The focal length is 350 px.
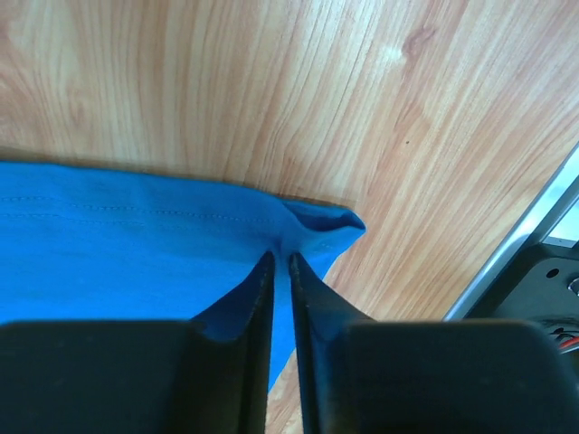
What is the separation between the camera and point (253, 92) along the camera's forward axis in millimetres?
110

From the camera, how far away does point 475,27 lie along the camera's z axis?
10.8 cm

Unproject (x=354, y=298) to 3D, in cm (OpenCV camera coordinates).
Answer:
(3.4, 4.1, 17.3)

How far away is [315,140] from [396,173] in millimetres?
36

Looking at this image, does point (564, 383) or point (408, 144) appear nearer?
point (564, 383)

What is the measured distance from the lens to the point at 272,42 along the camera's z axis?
0.335ft

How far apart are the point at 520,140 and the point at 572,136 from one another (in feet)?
0.074

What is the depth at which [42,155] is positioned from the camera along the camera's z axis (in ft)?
0.365

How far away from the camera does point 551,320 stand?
198mm

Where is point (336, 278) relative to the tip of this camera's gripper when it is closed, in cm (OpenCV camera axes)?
(2.5, 0.9, 1.4)

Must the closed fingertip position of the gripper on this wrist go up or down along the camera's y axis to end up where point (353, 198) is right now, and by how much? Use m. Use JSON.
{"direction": "up", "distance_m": 0.027}

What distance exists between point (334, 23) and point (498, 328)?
96 millimetres

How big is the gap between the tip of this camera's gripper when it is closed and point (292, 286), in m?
0.025

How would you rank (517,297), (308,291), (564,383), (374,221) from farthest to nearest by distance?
(517,297) > (374,221) > (308,291) > (564,383)

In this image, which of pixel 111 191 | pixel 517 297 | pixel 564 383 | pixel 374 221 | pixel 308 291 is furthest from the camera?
pixel 517 297

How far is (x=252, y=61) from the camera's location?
10.4 centimetres

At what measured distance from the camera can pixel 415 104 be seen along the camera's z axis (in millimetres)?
119

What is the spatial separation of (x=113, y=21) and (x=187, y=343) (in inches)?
3.71

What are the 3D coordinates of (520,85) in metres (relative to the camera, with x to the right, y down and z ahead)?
(0.082, -0.045, 0.121)

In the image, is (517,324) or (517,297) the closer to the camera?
(517,324)

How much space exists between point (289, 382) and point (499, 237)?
0.141 m

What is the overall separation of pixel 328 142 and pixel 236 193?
38 mm

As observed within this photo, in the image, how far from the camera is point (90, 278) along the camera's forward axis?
5.68 inches

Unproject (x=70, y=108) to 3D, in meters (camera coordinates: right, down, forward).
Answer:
(-0.065, -0.032, 0.104)

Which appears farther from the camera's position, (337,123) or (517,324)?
(337,123)

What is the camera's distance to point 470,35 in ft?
0.357

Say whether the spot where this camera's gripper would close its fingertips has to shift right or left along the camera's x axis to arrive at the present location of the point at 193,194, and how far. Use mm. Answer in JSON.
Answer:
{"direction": "left", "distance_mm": 32}
